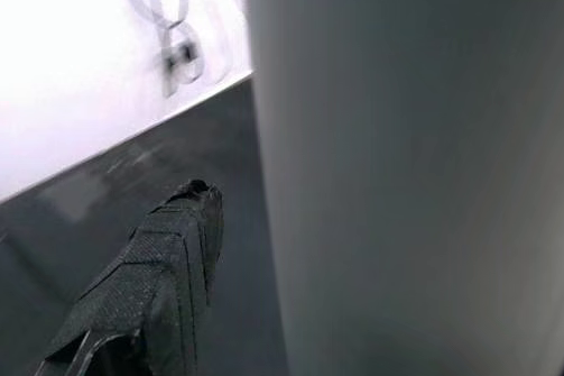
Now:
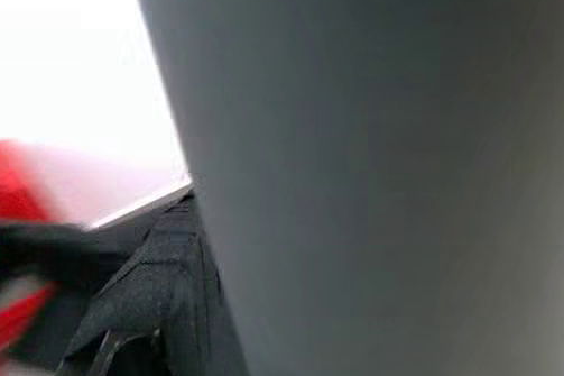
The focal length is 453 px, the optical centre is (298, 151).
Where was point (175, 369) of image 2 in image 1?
on the gripper
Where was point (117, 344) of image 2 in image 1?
on the gripper
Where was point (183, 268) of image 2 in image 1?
on the gripper
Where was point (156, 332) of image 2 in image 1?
on the gripper
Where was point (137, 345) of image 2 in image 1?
on the gripper
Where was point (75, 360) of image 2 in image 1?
on the gripper
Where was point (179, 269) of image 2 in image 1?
on the gripper
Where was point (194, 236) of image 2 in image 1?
on the gripper
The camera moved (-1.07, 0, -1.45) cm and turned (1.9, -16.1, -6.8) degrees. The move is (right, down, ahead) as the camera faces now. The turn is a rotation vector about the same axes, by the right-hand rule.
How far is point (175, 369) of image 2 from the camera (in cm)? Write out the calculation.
In image 1: it moves with the camera, so can't triangulate
Depth ≈ 6.3 cm
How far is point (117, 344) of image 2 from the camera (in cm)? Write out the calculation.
In image 1: it moves with the camera, so can't triangulate
Depth ≈ 6.0 cm
